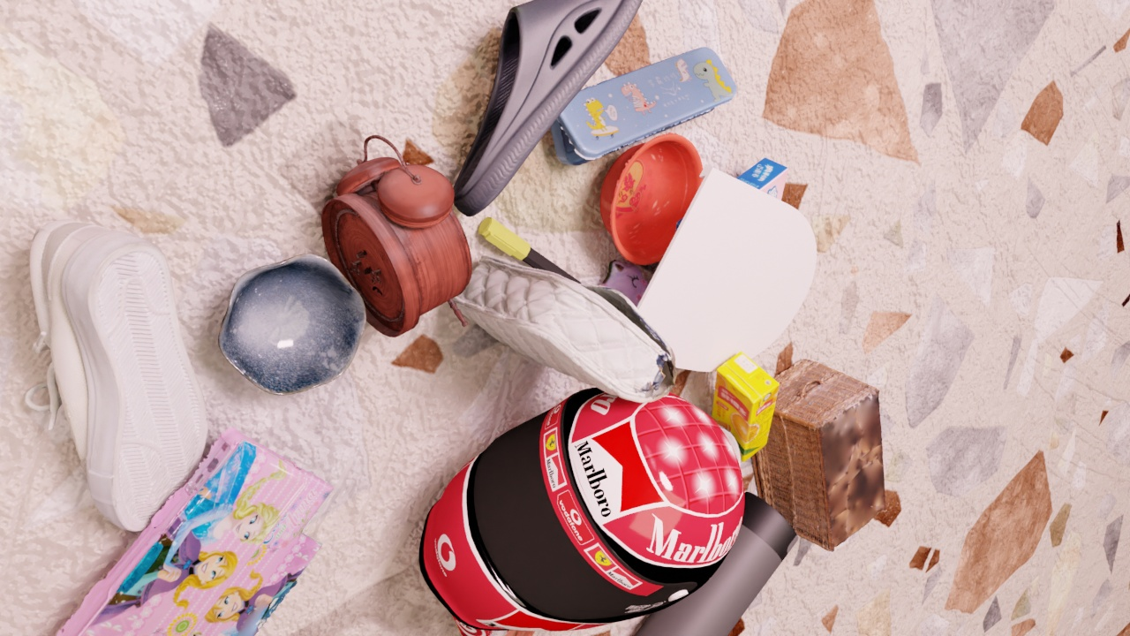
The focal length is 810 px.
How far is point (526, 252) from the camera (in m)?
0.759
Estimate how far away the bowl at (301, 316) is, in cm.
64.1
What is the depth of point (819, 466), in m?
0.926
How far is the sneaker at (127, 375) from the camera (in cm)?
57.8
